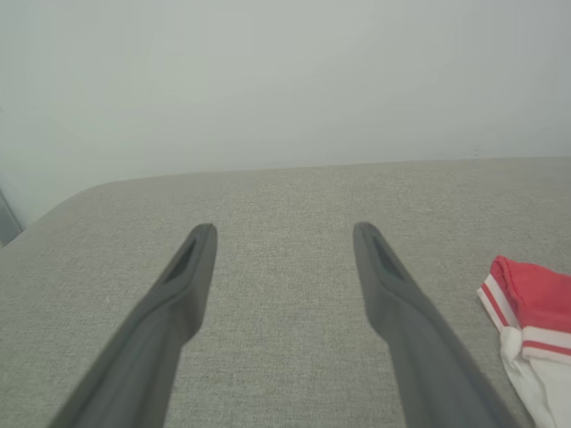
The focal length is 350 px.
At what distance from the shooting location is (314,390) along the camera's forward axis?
0.20 m

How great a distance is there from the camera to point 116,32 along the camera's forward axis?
0.57m

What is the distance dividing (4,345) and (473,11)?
0.68 meters

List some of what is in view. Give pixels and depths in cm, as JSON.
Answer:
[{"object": "garment", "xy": [560, 319], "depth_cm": 19.6}]

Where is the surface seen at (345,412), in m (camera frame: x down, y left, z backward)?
(0.111, -0.034, -0.193)

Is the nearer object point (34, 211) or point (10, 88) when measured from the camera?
point (10, 88)

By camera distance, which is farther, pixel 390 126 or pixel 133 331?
pixel 390 126

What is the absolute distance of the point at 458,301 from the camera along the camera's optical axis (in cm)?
24.3

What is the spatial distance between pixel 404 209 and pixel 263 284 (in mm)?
166

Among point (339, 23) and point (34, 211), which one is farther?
point (34, 211)

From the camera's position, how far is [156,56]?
1.924 ft

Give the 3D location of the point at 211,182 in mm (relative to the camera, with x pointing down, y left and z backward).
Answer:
(-43, 97, -463)

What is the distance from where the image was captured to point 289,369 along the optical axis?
8.55 inches

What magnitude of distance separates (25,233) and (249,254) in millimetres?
311

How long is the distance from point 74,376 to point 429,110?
0.60m

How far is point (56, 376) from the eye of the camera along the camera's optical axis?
0.773 ft

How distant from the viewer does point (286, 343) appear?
0.762 ft

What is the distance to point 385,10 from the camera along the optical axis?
513 millimetres
